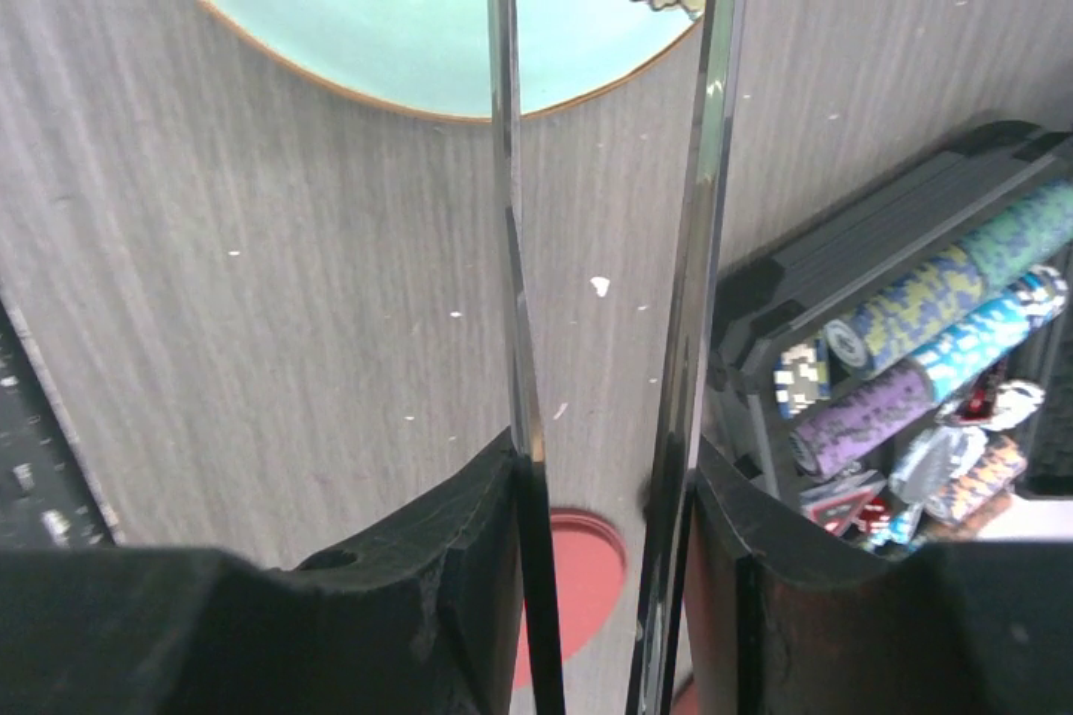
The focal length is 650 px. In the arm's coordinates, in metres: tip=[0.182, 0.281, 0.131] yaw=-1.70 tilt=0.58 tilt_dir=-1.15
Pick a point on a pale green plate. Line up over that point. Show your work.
Pale green plate: pixel (392, 51)
Where the gripper would land: (446, 259)
Error right in the image: about -0.011 m
Error up in the image: about 0.072 m
Image right, in the arm's axes = (cos(yaw), sin(yaw)) = (cos(-1.70), sin(-1.70)) = (-0.129, -0.992)
Image up, in the arm's axes = (-sin(yaw), cos(yaw)) = (0.992, -0.129)
Move = error right * image right + error up * image up = -0.011 * (-0.129, -0.992) + 0.072 * (0.992, -0.129) = (0.073, 0.002) m
New position = tip + move = (0.182, 0.281) + (0.073, 0.002) = (0.255, 0.283) m
Distance to move = sqrt(0.073^2 + 0.002^2) = 0.073 m
Lined up to begin with (within 0.02 m)? 0.073 >= 0.02, so no
